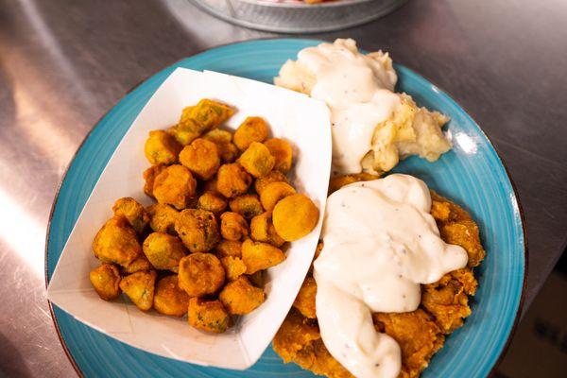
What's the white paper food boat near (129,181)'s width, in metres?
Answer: 0.120 metres
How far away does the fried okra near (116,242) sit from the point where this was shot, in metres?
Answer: 0.363 metres
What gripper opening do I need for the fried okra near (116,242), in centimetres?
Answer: 2.4 centimetres
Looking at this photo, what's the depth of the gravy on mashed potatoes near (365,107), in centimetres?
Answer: 40.8 centimetres
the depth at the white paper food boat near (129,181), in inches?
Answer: 15.8 inches
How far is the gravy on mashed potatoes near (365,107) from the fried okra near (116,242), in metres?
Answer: 0.160 metres
